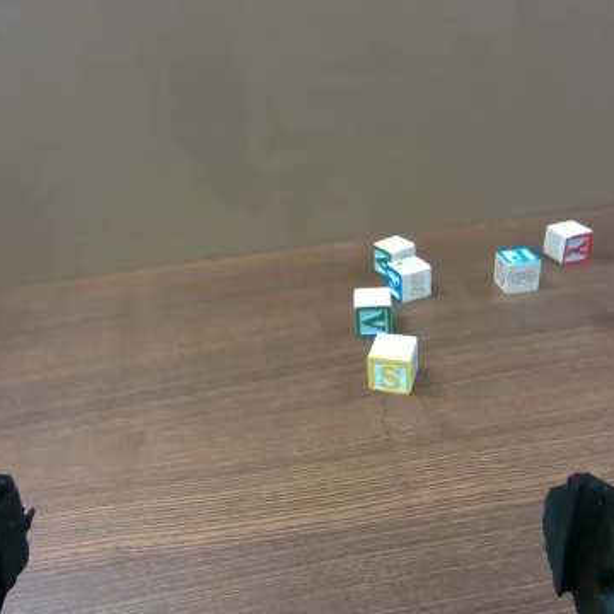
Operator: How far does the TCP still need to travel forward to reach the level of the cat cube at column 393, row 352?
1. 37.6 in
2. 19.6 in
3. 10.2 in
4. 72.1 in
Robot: 3
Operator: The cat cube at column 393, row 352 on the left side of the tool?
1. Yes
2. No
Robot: 2
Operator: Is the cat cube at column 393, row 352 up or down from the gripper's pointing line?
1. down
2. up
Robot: 1
